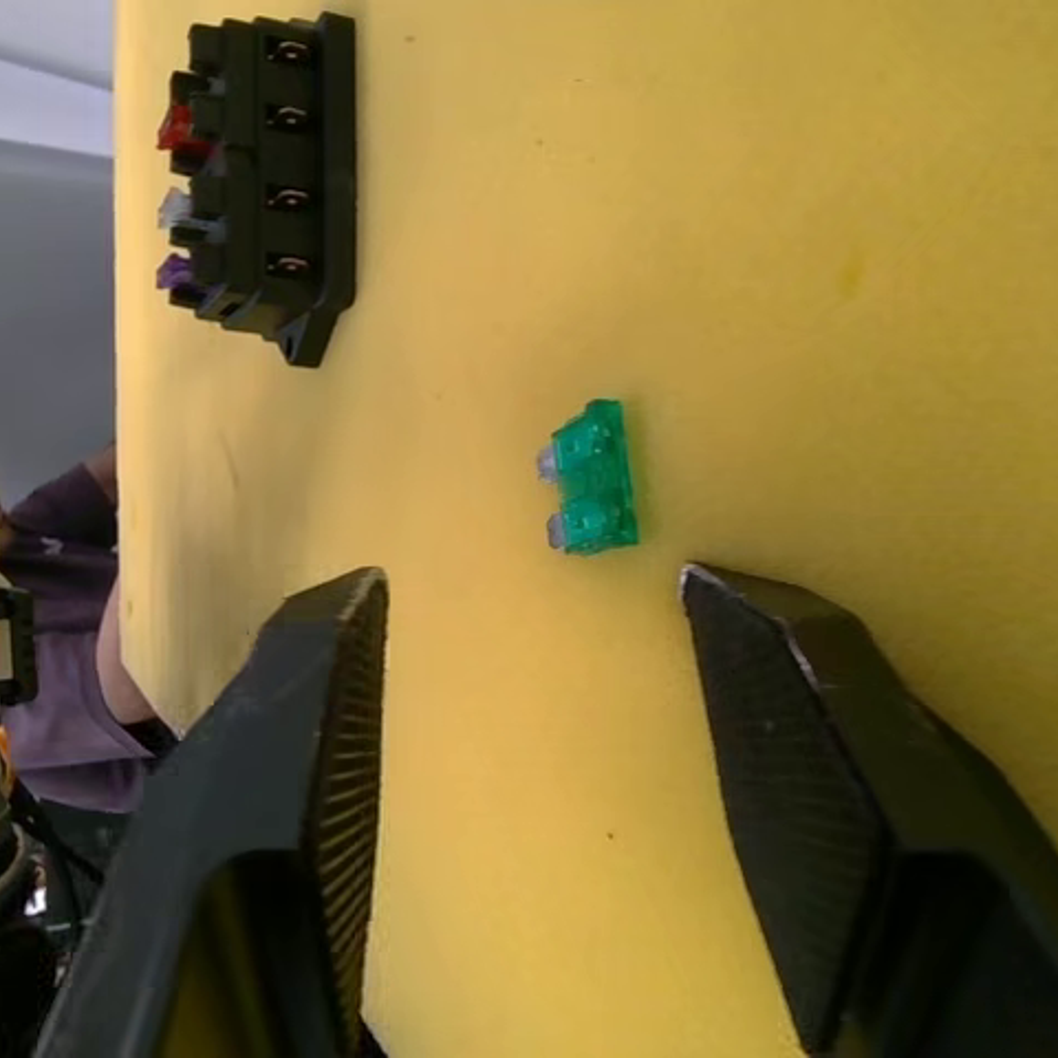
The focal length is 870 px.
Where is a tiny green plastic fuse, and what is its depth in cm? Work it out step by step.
Pixel: (585, 461)
Opposite edges: (577, 418), (597, 551)
Apparent span = sqrt((597 - 577)**2 + (551 - 418)**2) = 134 px
Physical span ~ 1.7 cm
Depth = focal length * physical span / apparent span = 870 * 1.7 / 134 = 11.0 cm
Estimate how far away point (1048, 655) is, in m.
0.066
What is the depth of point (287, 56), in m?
0.187
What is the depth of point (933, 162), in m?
0.072
